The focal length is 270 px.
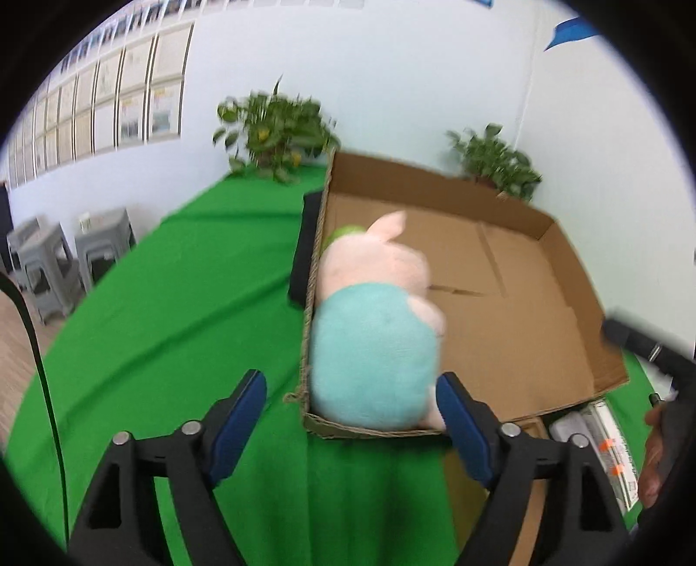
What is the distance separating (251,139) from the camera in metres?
0.75

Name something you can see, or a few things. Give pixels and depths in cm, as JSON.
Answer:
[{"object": "plush pig", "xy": [374, 331], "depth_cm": 16.1}, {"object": "green-covered desk", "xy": [174, 305], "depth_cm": 28.2}, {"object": "cardboard box", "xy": [513, 314], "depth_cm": 32.4}]

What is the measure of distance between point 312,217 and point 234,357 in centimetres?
24.6

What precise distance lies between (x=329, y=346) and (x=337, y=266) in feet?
0.23

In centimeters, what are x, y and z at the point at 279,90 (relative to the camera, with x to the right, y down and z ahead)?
(-30.4, -90.7, 85.6)

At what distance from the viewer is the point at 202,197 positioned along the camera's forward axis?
0.57 m

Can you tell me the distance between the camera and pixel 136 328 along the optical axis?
24.1 cm

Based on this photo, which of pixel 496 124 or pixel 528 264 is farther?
pixel 496 124

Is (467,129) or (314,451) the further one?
(467,129)

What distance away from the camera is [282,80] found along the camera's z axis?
827 millimetres

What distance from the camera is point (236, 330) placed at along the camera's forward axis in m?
0.27

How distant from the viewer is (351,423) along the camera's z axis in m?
0.15

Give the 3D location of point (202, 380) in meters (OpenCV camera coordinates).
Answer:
(-0.140, 0.075, 0.218)

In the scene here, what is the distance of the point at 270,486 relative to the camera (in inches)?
6.34

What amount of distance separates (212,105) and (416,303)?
4.314 feet

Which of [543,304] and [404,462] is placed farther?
[543,304]

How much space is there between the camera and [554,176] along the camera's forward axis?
2.382ft

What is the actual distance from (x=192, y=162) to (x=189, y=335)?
1.21 m
